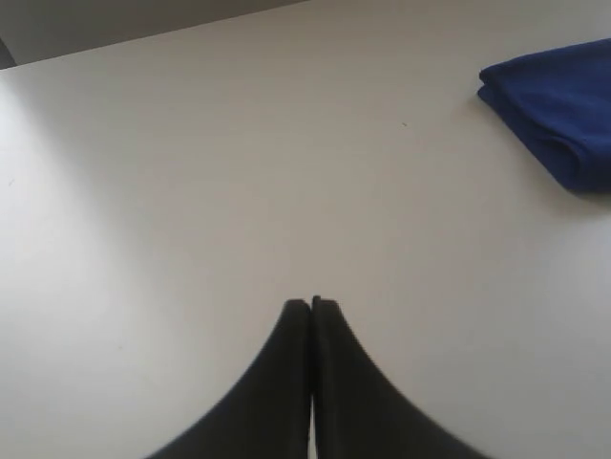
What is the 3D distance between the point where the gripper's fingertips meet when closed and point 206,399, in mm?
152

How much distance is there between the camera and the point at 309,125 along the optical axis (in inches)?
17.24

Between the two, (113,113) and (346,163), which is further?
(113,113)

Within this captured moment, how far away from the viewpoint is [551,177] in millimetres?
333

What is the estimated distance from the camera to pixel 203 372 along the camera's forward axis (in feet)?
0.846

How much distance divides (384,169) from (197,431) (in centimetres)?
32.0

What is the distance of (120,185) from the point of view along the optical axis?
411mm

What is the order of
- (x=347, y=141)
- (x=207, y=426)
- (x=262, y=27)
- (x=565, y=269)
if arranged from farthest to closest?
(x=262, y=27) > (x=347, y=141) > (x=565, y=269) > (x=207, y=426)

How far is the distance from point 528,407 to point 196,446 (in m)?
0.205

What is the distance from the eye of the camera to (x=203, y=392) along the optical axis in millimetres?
249

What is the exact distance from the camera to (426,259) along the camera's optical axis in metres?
0.294

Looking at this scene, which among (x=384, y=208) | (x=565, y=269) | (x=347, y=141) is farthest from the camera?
(x=347, y=141)

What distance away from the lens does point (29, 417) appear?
25.4 cm

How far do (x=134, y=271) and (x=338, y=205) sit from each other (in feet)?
0.499

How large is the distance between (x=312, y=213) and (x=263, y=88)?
219 mm

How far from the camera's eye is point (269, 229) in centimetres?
33.9

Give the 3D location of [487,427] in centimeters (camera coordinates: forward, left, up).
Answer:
(21.4, -8.2, -9.9)

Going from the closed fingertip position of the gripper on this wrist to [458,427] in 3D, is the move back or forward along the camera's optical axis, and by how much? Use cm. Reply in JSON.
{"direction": "forward", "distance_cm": 9.6}

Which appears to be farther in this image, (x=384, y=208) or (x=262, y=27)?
(x=262, y=27)

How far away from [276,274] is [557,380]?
16.4 cm

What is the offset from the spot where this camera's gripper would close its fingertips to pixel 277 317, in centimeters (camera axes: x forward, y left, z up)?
(15.9, 1.8, -3.3)

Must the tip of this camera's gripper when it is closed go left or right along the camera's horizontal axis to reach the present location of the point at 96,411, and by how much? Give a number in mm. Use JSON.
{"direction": "left", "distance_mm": 111}

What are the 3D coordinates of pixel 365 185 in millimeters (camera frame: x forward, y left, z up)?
(360, -47, 18)

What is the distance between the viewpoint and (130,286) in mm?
317

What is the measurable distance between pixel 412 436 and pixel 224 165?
0.364 m

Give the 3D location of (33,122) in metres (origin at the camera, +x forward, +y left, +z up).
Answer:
(0.534, 0.304, 0.096)

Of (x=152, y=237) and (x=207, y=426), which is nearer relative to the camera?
(x=207, y=426)
